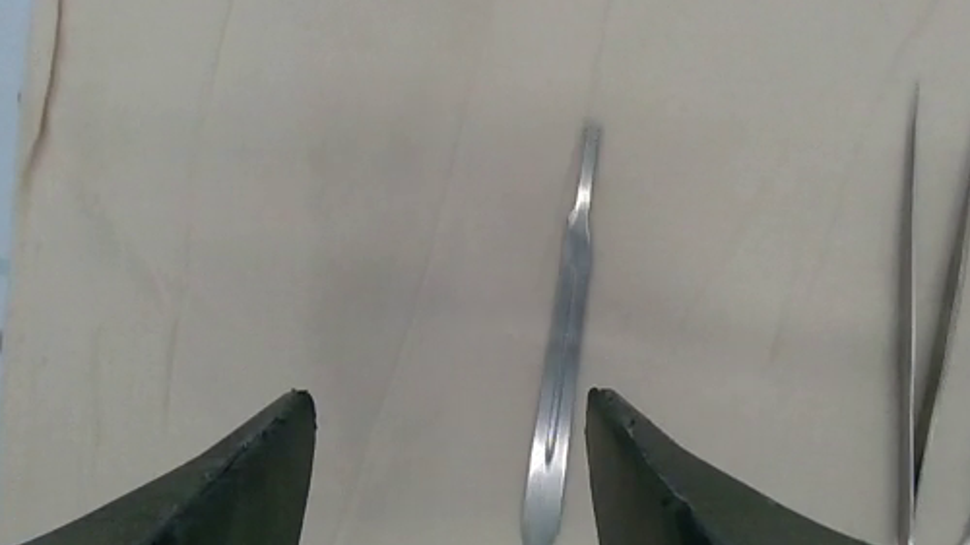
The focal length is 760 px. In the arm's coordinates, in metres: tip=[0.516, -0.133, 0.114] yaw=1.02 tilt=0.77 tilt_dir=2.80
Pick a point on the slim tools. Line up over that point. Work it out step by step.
Slim tools: at (561, 340)
Going straight down, the gripper lands at: (518, 331)
Gap right in the picture ≈ 0.013 m
Gap up in the picture ≈ -0.002 m
Picture right, in the arm's axes = (cos(yaw), sin(yaw)) = (cos(1.02), sin(1.02)) = (0.523, 0.852)
Picture up, in the arm's axes = (-sin(yaw), cos(yaw)) = (-0.852, 0.523)
Move = gap right × picture right + gap up × picture up = 0.013 × (0.523, 0.852) + (-0.002) × (-0.852, 0.523) = (0.009, 0.010) m
New position = tip + move = (0.516, -0.133) + (0.009, 0.010) = (0.525, -0.123) m
Distance to move = √(0.009² + 0.010²) = 0.013 m
Already lined up (within 0.02 m)? 0.013 < 0.02, so yes
